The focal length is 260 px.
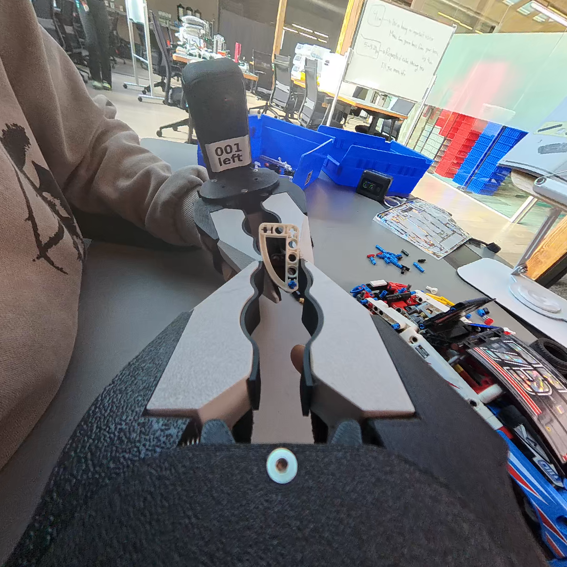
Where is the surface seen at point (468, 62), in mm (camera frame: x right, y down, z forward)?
(2842, -3378, 3983)

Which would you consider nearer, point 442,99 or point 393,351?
point 393,351

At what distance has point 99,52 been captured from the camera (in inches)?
153.99

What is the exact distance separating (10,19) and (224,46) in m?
5.096

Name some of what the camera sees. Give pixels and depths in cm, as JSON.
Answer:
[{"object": "sticker sheet", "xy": [421, 226], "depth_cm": 56.2}, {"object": "car", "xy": [507, 394], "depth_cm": 18.8}, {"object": "white panel", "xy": [289, 262], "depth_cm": 14.5}]

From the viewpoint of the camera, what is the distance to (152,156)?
0.327 metres

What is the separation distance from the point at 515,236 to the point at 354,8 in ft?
14.898

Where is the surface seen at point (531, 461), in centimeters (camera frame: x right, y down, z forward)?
(16.8, 12.1, 17.2)

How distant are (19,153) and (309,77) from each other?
380.1 cm

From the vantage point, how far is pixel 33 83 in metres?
0.235

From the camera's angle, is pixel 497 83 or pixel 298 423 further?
pixel 497 83

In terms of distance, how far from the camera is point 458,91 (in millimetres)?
4137

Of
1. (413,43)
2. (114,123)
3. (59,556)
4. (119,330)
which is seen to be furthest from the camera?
(413,43)

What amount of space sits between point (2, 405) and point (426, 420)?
0.212 m

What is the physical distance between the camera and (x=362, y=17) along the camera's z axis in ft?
7.676

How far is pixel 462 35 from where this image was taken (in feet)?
13.270

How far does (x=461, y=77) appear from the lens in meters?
4.078

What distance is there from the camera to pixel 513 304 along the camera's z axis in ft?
1.350
